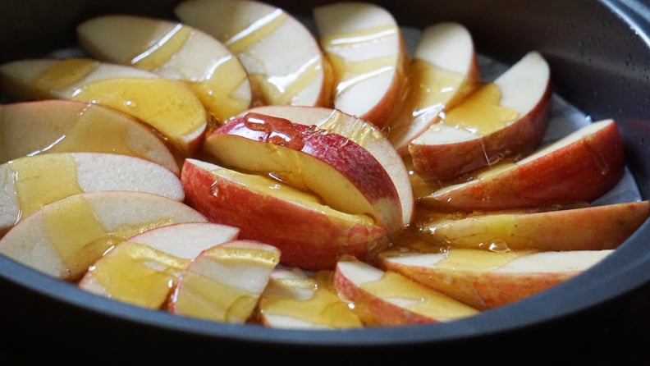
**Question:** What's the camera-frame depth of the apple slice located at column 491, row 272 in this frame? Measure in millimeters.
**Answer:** 339 mm

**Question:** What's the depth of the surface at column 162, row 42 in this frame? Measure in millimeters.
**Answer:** 442 mm

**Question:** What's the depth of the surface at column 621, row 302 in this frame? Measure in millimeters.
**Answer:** 308 mm

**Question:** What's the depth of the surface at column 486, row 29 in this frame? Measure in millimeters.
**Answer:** 463 mm

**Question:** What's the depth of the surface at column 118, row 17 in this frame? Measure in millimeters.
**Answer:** 452 mm

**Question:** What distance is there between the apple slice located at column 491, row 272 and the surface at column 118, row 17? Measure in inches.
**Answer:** 7.8 in

